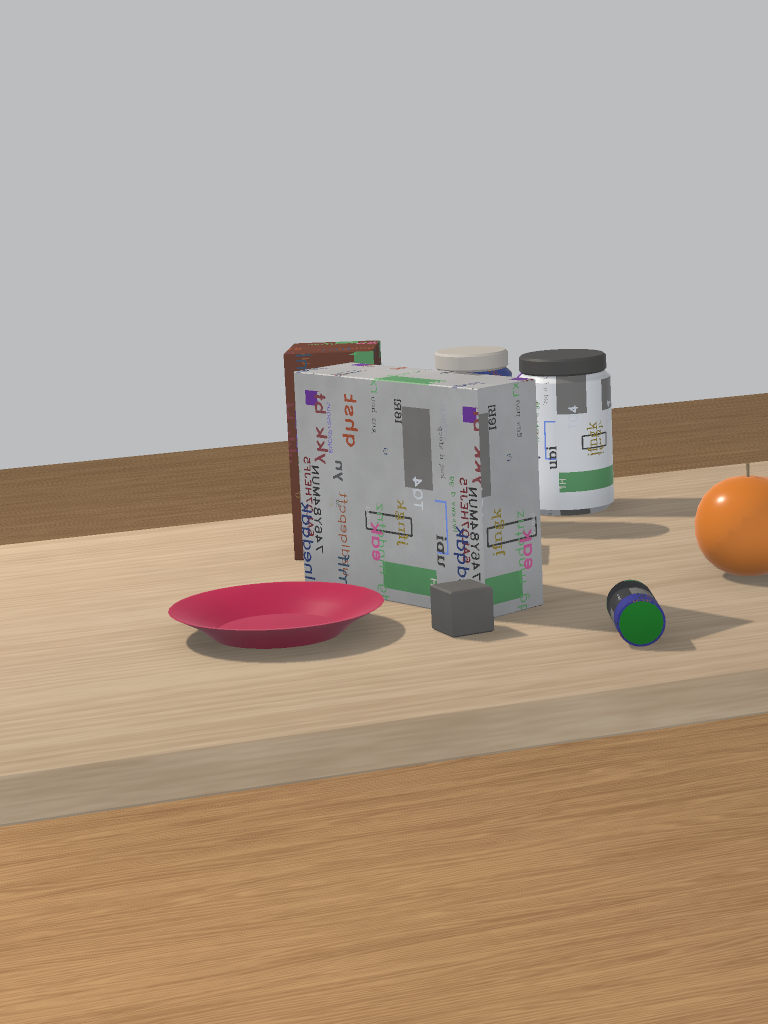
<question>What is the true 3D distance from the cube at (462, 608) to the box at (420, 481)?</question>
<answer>0.12 m.</answer>
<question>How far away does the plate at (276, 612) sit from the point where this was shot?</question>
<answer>1.74 m.</answer>
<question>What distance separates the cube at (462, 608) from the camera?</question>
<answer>1.65 m.</answer>
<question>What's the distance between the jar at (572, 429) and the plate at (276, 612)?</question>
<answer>0.42 m.</answer>
